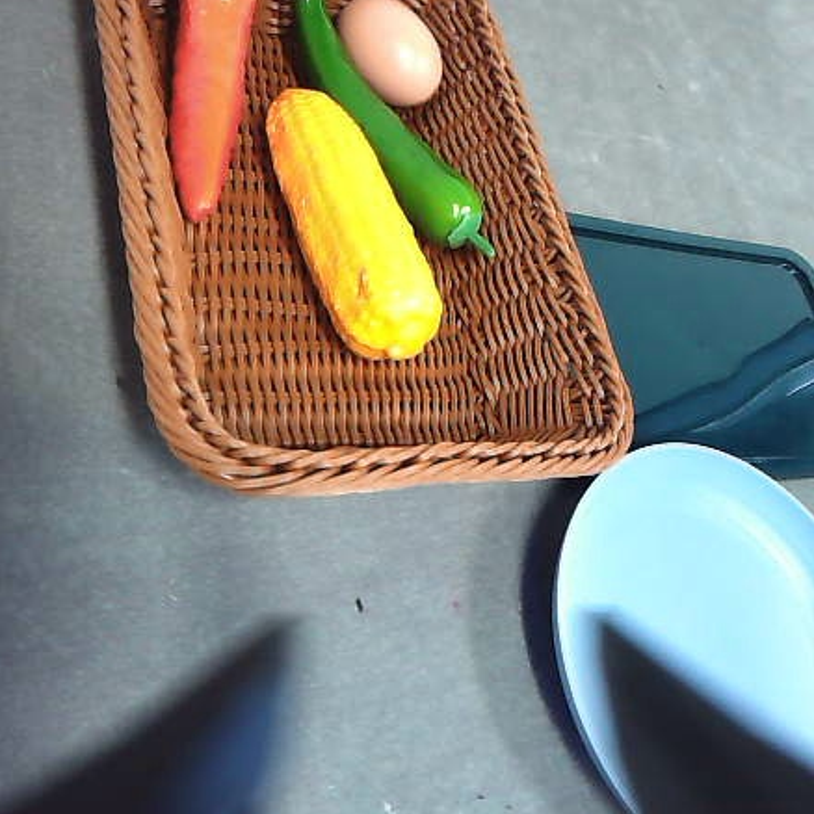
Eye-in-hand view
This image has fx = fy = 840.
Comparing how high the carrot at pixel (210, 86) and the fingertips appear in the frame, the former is higher.
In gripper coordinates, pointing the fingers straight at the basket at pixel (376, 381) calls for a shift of 1.2 inches left and 1.5 inches down.
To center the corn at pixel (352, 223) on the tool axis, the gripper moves 1.5 inches left and 1.2 inches up.
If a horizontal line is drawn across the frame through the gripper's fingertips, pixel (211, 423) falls above it.
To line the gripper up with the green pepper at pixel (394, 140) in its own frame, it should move 0.9 inches left and 2.4 inches up.
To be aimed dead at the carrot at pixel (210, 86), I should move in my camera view up.
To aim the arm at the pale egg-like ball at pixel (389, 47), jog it 1.1 inches left and 4.0 inches up.
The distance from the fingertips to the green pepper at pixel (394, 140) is 12.5 inches.
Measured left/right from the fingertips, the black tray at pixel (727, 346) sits 6.7 inches right.
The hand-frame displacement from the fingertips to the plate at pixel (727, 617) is 5.5 inches right, 6.4 inches down and 10.0 inches forward.
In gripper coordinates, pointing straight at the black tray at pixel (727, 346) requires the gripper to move down.
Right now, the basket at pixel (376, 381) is 9.8 inches from the gripper tips.
